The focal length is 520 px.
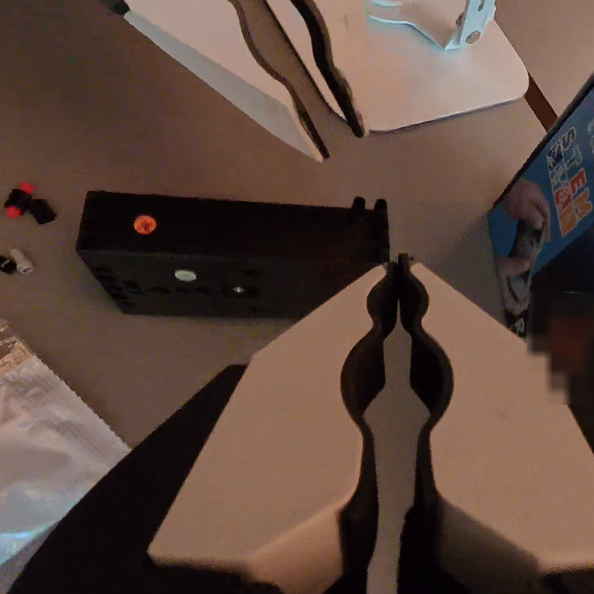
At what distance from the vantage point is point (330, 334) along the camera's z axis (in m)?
0.102

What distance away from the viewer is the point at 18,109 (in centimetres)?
26.9

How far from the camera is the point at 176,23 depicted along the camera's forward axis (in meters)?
0.145

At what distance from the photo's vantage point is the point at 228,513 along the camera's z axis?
0.232 feet

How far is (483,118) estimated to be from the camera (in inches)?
13.24

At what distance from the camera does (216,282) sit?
0.206 meters

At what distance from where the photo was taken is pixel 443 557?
7.1cm

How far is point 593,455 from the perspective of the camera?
69mm
